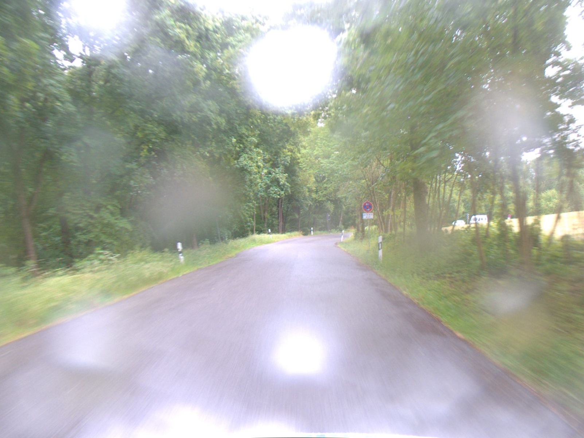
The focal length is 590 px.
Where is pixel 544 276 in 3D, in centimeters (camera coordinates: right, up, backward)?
(502, -108, -1168)

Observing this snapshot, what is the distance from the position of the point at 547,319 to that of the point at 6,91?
1437 centimetres

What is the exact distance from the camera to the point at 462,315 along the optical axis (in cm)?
1003

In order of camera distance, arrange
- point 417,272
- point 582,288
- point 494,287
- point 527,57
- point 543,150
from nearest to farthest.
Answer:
point 527,57 < point 582,288 < point 494,287 < point 543,150 < point 417,272

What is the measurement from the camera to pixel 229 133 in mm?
30079

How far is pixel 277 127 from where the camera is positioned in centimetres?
3452

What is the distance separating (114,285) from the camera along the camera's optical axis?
13.5 metres

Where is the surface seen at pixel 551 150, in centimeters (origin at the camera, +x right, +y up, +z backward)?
(767, 194, -1736)

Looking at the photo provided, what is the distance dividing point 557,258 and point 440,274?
5552 millimetres

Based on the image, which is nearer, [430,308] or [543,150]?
[430,308]

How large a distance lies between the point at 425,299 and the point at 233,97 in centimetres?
2141

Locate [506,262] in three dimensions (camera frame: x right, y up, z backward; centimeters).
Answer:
(525, -101, -1438)

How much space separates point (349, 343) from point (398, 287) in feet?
23.2

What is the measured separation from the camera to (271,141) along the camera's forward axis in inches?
1296

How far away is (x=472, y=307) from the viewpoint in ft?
35.8

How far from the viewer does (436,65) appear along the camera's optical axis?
9.57 meters

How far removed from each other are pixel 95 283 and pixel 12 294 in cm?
234

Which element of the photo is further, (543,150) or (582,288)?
(543,150)

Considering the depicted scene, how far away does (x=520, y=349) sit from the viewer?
713cm

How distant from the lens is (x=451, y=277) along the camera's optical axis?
1634cm

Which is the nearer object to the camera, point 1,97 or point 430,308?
point 430,308

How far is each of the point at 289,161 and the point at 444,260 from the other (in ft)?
180

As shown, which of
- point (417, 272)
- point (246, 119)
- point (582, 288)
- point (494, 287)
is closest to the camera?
point (582, 288)
